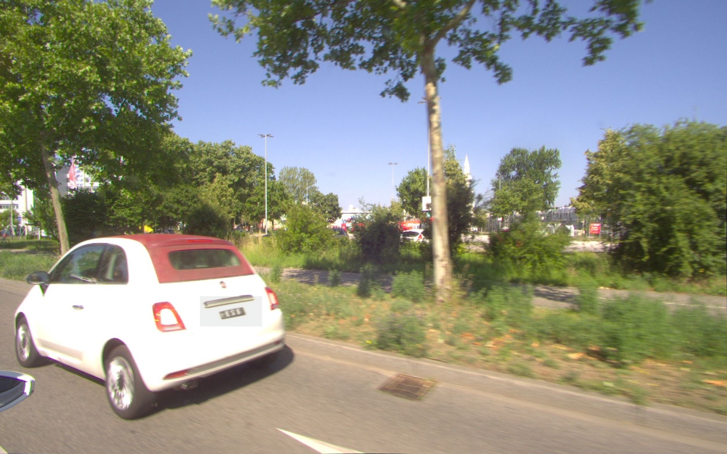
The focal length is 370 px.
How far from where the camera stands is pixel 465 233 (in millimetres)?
13231

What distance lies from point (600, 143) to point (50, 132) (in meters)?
22.6

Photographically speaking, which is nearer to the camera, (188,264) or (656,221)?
(188,264)

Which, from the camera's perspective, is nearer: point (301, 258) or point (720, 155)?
point (720, 155)

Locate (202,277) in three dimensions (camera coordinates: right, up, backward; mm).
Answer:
(-1341, -351, -3080)

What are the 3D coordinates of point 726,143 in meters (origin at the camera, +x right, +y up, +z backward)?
(8.76, 2.10, -9.00)

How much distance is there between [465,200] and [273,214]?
40625mm

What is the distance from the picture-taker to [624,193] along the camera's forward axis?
10.5 m

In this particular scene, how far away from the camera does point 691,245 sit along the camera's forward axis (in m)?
8.62

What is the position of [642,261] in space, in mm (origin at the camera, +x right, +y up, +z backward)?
(7493, -703, -10010)

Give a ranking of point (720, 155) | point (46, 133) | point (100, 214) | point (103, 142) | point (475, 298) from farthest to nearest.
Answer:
1. point (100, 214)
2. point (46, 133)
3. point (103, 142)
4. point (720, 155)
5. point (475, 298)

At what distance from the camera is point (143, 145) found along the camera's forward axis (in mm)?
14930

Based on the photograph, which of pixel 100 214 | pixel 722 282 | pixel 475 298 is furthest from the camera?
pixel 100 214

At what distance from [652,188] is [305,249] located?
40.9ft

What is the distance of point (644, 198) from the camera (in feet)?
29.7

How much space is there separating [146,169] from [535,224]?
46.0ft

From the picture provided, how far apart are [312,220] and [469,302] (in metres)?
11.9

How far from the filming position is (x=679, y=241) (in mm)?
8971

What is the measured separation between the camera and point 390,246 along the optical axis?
1543 centimetres

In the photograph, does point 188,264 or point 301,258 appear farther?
point 301,258

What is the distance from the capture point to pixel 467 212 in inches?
507

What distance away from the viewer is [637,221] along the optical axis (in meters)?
9.77

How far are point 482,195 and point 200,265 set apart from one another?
40.4 ft
